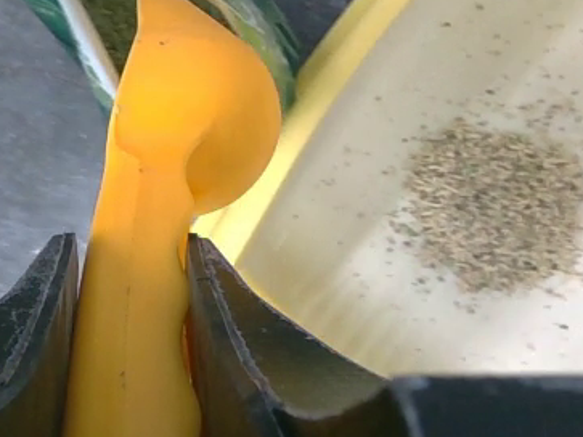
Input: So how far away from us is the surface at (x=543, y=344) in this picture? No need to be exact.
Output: About 45 centimeters from the camera.
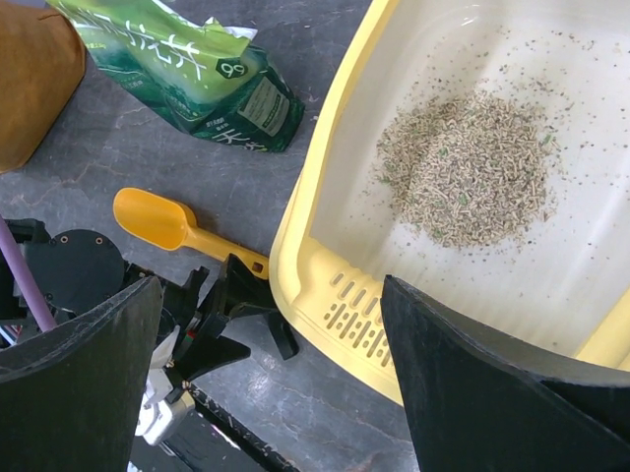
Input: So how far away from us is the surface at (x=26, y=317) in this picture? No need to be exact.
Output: About 31 centimeters from the camera.
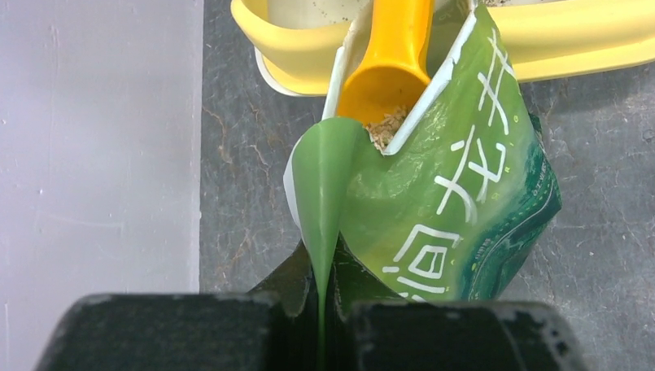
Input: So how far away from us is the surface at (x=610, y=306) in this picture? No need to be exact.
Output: About 29 centimeters from the camera.
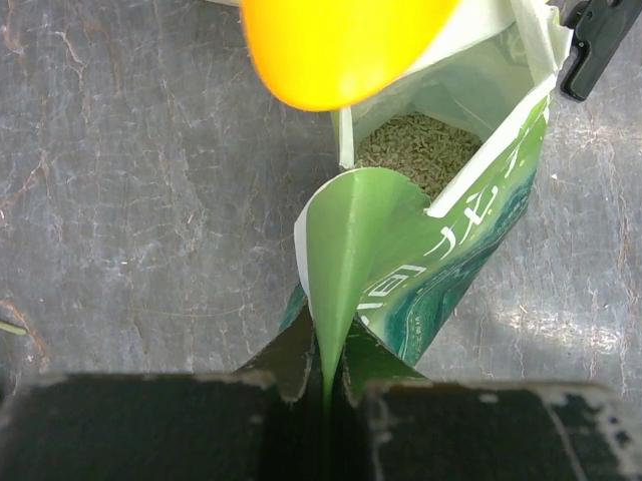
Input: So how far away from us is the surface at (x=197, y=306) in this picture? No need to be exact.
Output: About 42 centimeters from the camera.
